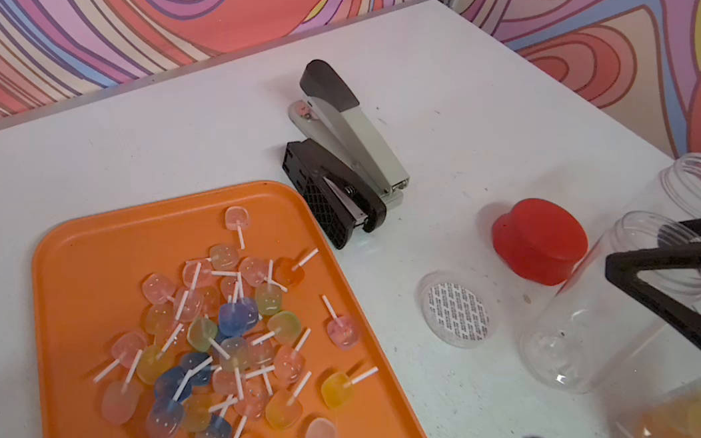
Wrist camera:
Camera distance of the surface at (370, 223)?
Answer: 15.7 in.
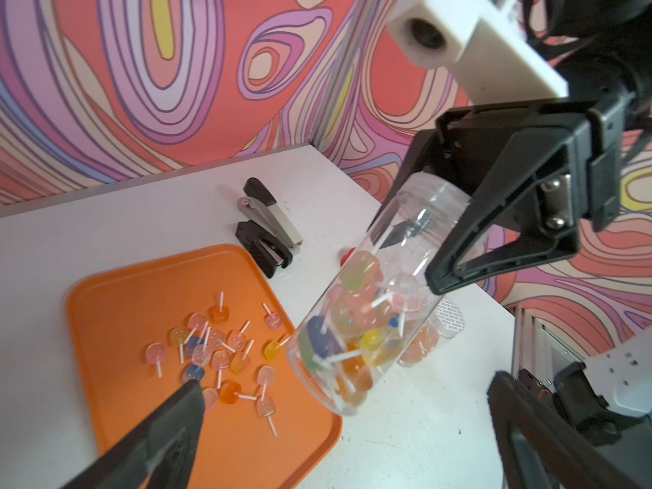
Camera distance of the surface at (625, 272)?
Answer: 22.1 in.
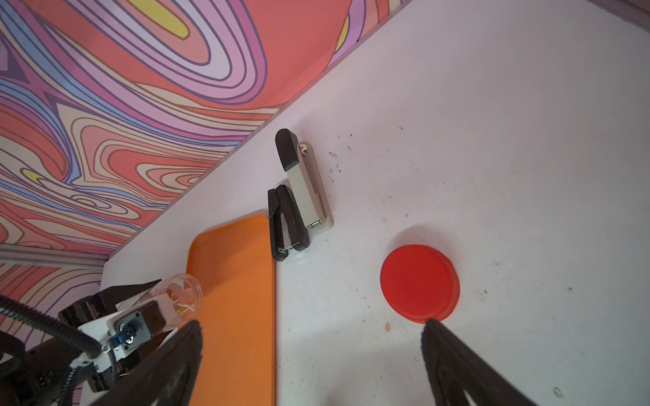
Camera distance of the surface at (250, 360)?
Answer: 12.9 in.
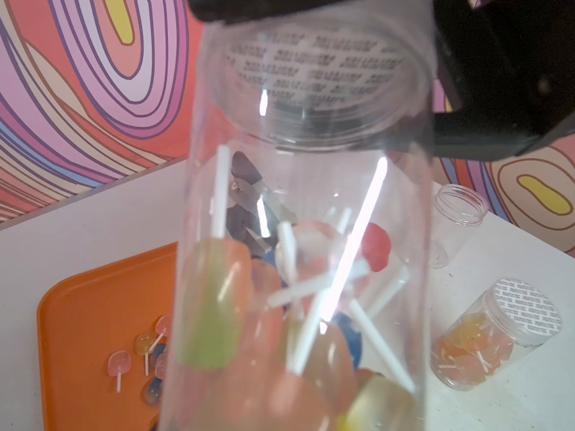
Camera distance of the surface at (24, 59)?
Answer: 13.8 in.
